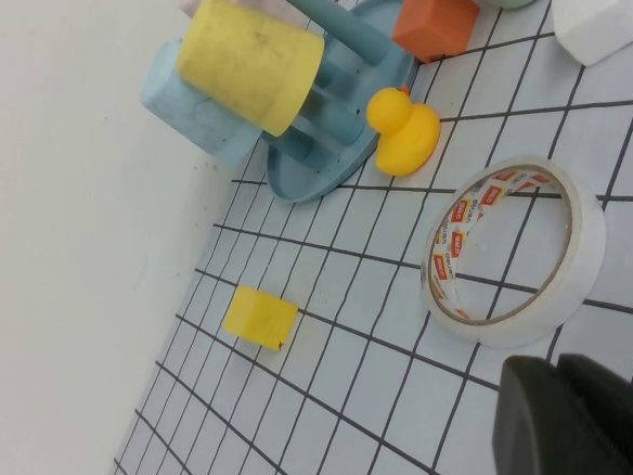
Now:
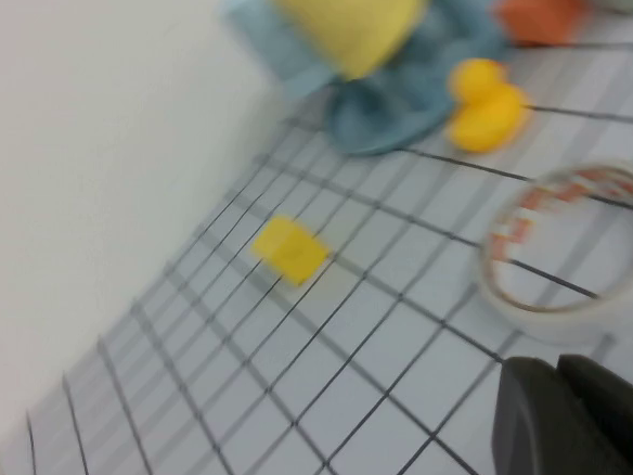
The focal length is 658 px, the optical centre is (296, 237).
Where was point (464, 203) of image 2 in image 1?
[403, 227]
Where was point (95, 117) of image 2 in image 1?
[46, 242]
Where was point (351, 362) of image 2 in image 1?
[343, 417]
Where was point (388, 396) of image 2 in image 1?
[383, 443]
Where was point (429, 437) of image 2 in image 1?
[429, 474]
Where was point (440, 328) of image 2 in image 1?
[410, 359]
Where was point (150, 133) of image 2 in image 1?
[103, 240]
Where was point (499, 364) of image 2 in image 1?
[469, 382]
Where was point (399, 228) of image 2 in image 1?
[352, 266]
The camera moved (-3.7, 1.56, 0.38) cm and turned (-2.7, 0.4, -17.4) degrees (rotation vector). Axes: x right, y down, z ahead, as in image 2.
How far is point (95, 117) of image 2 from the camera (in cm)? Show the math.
Same point in image 1: (46, 242)
Lens distortion: small
Without the rotation = (46, 242) rotated by (2.7, -0.4, 17.4) degrees = (55, 135)
Shift in x = 55 − 95 = -40 px
Pixels from centre = 55 − 296 = -241 px
Depth = (focal length × move right − pixels from centre × move ahead) / shift = (658 × (-3.7) − (-241) × 0.38) / (-40) = (-2434.6 − (-91.58)) / (-40) = -2343.02 / (-40) = 58.6 cm
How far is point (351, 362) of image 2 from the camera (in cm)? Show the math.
Same point in image 1: (343, 417)
Lens distortion: small
Without the rotation = (343, 417) rotated by (2.7, -0.4, 17.4) degrees = (287, 390)
Shift in x = 287 − 351 = -64 px
Pixels from centre = 287 − 296 = -9 px
Depth = (focal length × move right − pixels from centre × move ahead) / shift = (658 × (-3.7) − (-9) × 0.38) / (-64) = (-2434.6 − (-3.42)) / (-64) = -2431.18 / (-64) = 38.0 cm
